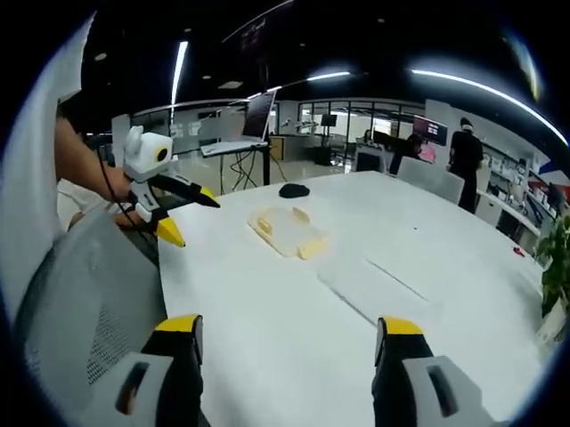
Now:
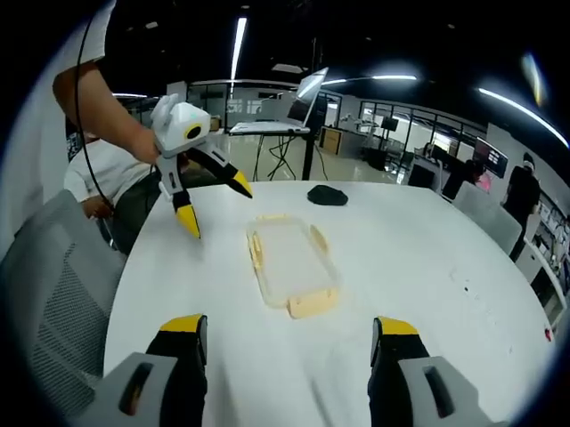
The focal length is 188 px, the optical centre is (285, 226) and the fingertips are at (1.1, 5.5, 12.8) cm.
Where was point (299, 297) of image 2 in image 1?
[304, 246]
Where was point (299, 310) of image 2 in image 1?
[306, 253]
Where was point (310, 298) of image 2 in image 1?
[310, 245]
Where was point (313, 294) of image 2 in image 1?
[310, 242]
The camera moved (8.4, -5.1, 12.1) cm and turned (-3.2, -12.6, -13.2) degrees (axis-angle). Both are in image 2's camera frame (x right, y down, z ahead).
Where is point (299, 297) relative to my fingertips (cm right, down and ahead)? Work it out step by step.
Same point in image 1: (304, 246)
Lens distortion: too large to triangulate
Depth by eye ≈ 21.0 cm
Right of the camera ≈ 1.6 cm
Down from the camera ≈ 8.4 cm
Offset = (right, down, depth) − fingertips = (1.6, 8.4, 21.0) − (1.1, 5.5, 12.8) = (0.5, 2.9, 8.2) cm
Between the fingers? no
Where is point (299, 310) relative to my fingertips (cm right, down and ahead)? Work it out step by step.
Same point in image 1: (306, 253)
Lens distortion: too large to triangulate
Depth by eye ≈ 20.2 cm
Right of the camera ≈ 1.6 cm
Down from the camera ≈ 9.6 cm
Offset = (right, down, depth) − fingertips = (1.6, 9.6, 20.2) − (1.1, 5.5, 12.8) = (0.5, 4.1, 7.4) cm
Between the fingers? no
